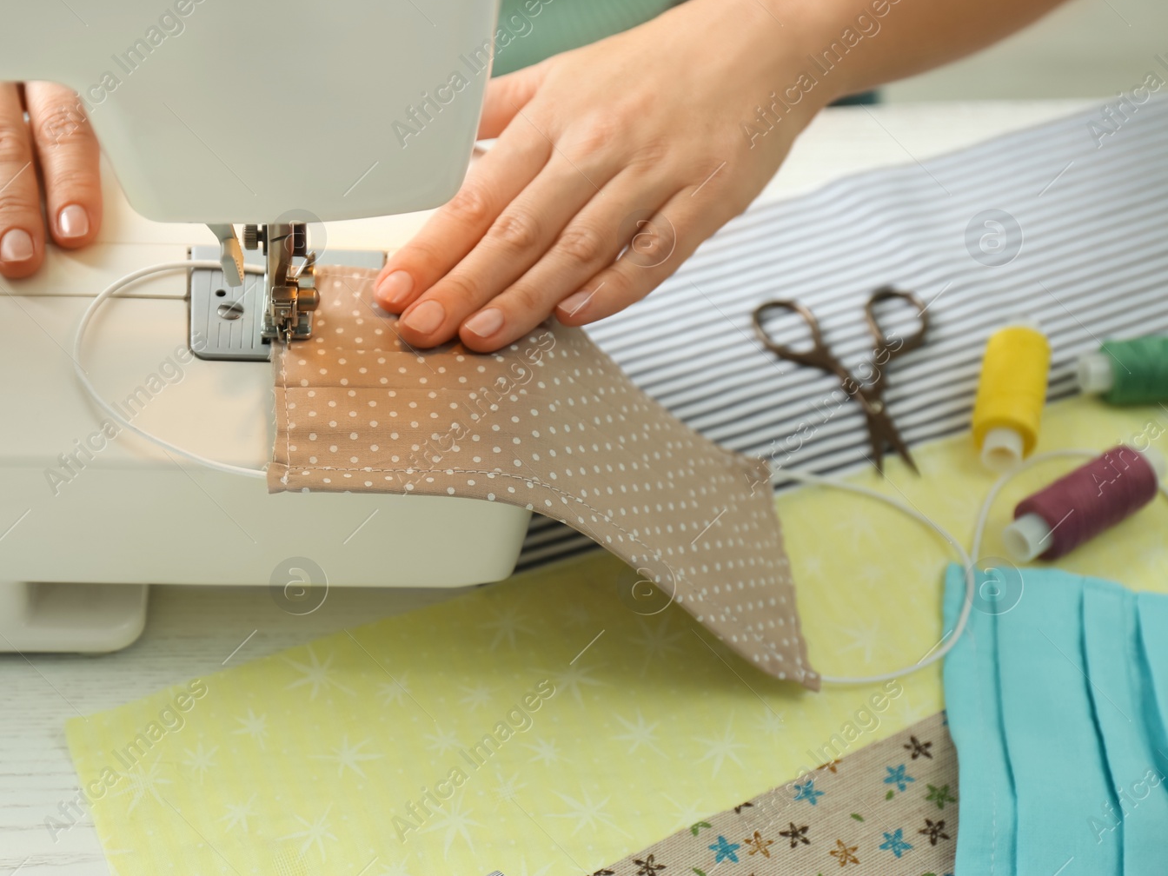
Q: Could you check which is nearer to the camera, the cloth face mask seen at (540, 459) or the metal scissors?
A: cloth face mask
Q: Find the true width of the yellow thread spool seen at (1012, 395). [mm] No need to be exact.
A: 22
